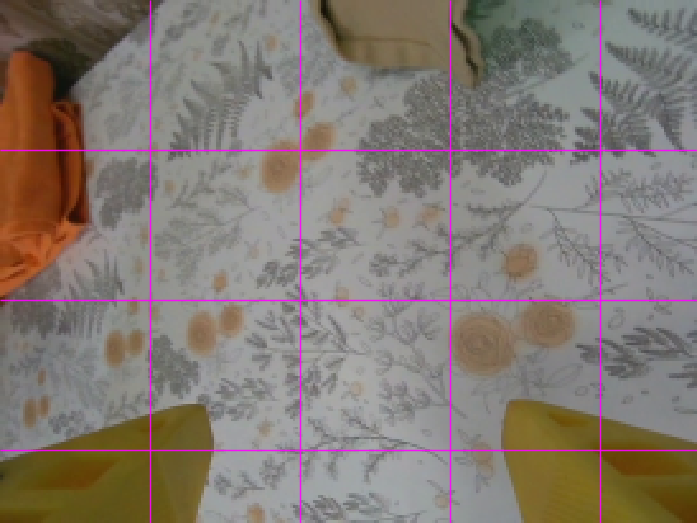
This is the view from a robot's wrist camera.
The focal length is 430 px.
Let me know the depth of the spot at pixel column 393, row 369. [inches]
Around 11.4 inches.
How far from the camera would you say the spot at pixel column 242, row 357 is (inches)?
Around 14.4 inches.
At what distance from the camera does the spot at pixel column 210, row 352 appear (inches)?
Around 15.3 inches.
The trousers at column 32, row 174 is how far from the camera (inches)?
Around 19.6 inches.
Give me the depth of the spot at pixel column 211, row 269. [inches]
Around 15.7 inches.
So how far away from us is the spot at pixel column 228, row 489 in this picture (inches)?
Around 14.2 inches.
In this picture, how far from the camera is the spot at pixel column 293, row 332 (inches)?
Around 13.4 inches.
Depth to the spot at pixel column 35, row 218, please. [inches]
Around 19.1 inches.
